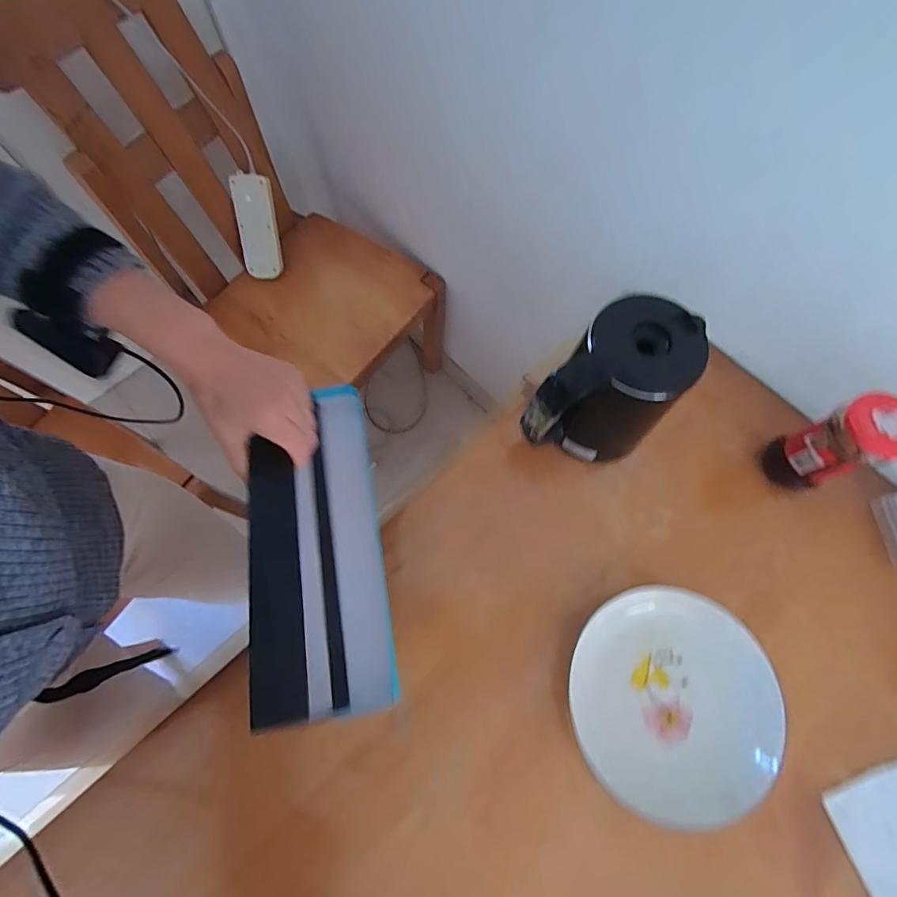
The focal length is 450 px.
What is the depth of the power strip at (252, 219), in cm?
98.8
